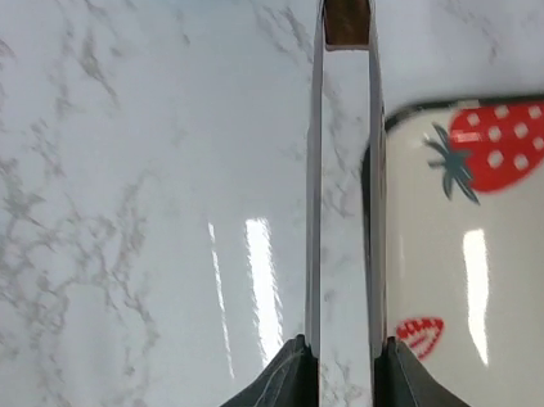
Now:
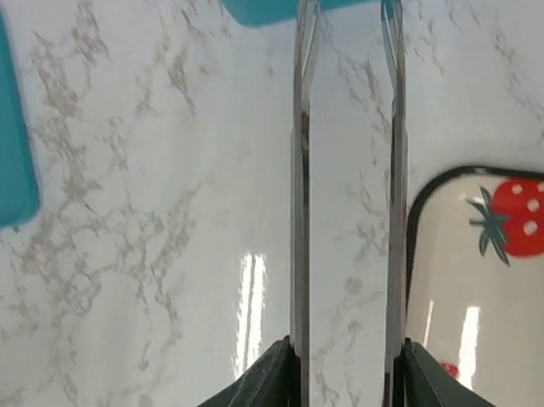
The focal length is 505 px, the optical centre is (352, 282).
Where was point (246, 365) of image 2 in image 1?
[229, 353]
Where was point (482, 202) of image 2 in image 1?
[439, 140]
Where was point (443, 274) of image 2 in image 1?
[410, 225]
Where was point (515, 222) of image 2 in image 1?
[477, 156]
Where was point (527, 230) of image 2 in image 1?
[493, 162]
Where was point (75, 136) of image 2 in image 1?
[2, 150]
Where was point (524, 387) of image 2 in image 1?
[515, 328]
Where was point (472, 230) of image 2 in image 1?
[433, 173]
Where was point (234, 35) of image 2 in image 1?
[139, 6]
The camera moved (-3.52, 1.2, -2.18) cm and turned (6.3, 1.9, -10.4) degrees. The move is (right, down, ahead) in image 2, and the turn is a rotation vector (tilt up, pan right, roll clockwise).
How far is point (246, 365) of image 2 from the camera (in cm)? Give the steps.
In image 1: (229, 353)
Lens distortion: small
With the camera's turn undone = (229, 353) rotated by (-6.3, -1.9, 10.4) degrees = (192, 386)
Parallax in x = 192 - 246 = -54 px
Pixels from centre = 192 - 352 = -160 px
Depth = (focal length * move right - pixels from centre * move ahead) / parallax = (505 * (-3.52) - (-160) * (-2.18)) / (-54) = (-1777.6 - 348.8) / (-54) = -2126.4 / (-54) = 39.4 cm
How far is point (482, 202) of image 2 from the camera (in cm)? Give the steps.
In image 1: (439, 140)
Lens distortion: small
With the camera's turn undone = (439, 140) rotated by (-6.3, -1.9, 10.4) degrees = (439, 215)
Parallax in x = 439 - 482 = -43 px
Pixels from centre = 439 - 352 = 87 px
Depth = (focal length * move right - pixels from centre * move ahead) / parallax = (505 * (-3.52) - 87 * (-2.18)) / (-43) = (-1777.6 - (-189.66)) / (-43) = -1587.94 / (-43) = 36.9 cm
